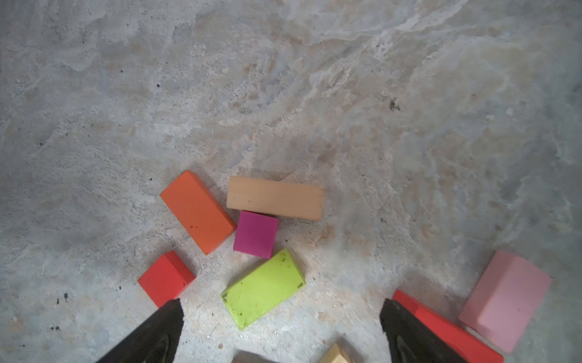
Does the square block near (x=166, y=279) lie within pixel columns 0 to width / 2? Answer: yes
Starting at the square block near (x=166, y=279) and applying the offset to the small ridged block near (x=267, y=286) twice, on which side of the small ridged block near (x=267, y=286) do you land, right or left? Answer: right
